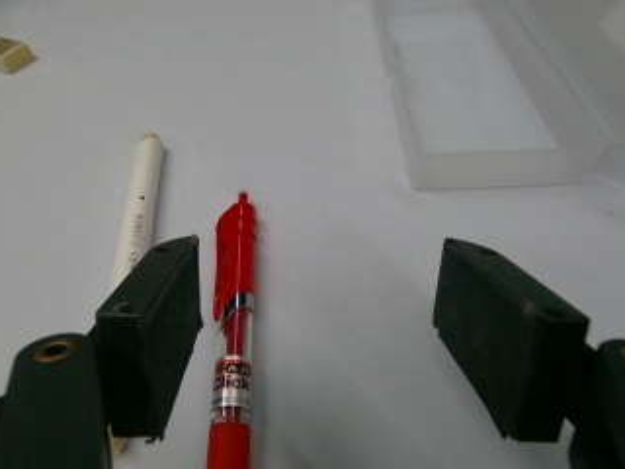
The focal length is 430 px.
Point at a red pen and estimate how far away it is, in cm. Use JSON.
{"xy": [229, 434], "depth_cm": 11.7}
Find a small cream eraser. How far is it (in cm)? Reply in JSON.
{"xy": [4, 53], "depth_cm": 28.8}
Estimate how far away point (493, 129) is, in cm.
20.1
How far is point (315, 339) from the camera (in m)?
0.141
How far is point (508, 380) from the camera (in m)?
0.073
